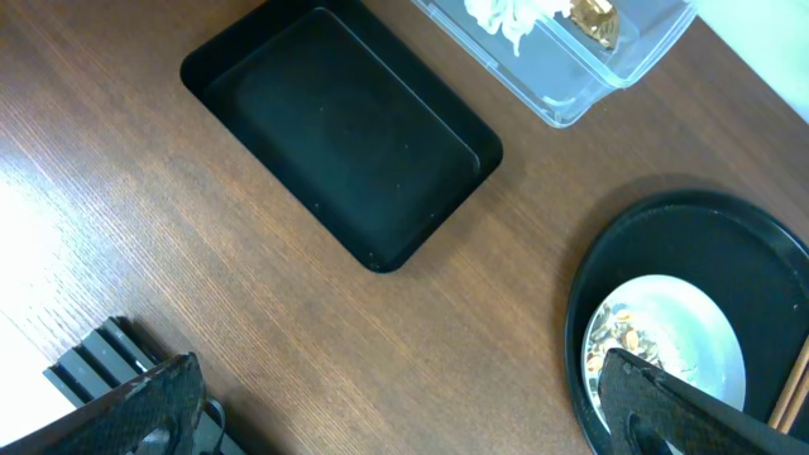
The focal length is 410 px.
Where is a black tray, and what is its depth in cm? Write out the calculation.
Pixel: (344, 114)
Edge pixels: (278, 177), (406, 48)
Apparent size = √((406 - 278)² + (177 - 48)²) = 182 px
Real size ≈ 19.6 cm
Depth = focal length × real size / apparent size = 410 × 19.6 / 182 = 44.2 cm
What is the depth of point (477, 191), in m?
0.440
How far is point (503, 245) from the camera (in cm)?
43.4
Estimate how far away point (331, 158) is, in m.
0.415
